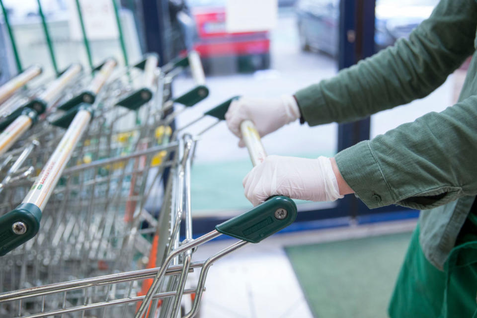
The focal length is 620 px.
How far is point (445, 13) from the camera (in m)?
1.186
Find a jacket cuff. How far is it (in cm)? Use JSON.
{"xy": [364, 175], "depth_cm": 92.7}
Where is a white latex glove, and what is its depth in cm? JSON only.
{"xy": [292, 179], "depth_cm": 96.3}
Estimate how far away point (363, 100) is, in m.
1.264
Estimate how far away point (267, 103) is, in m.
1.310
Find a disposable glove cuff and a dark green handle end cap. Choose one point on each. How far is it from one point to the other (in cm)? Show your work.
Disposable glove cuff: at (329, 180), depth ≈ 96.1 cm
Dark green handle end cap: at (261, 220), depth ≈ 89.8 cm
Difference in the image plane ≈ 12.1 cm
Depth difference = 96.1 - 89.8 = 6.3 cm
Straight-line distance = sqrt(difference in the image plane^2 + depth difference^2) = sqrt(12.1^2 + 6.3^2) = 13.6 cm
